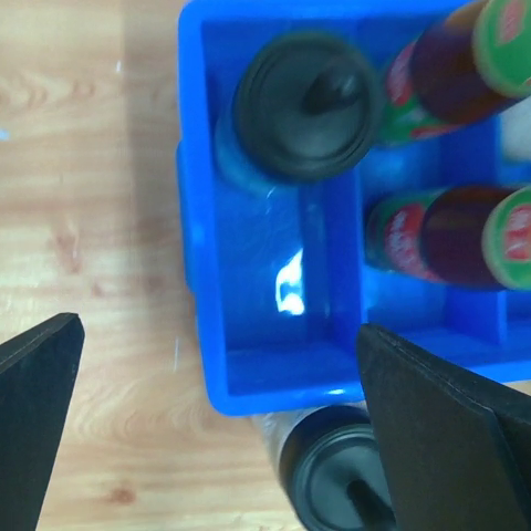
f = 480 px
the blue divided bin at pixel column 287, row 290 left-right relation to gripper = right
